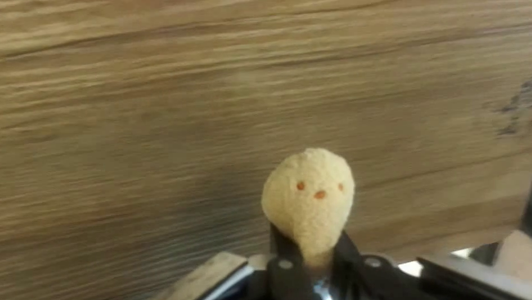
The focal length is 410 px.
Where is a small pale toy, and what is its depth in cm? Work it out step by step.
Location: (309, 194)
Edge pixels: (290, 238), (328, 151)
Size in the image = sqrt((328 - 290)^2 + (238 - 151)^2) = 95 px
Real size ≈ 3.4 cm
Distance from the camera = focal length * real size / size in the image = 410 * 3.4 / 95 = 14.7 cm
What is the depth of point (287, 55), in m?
0.194
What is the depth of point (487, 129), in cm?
24.3
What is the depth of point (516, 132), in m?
0.249
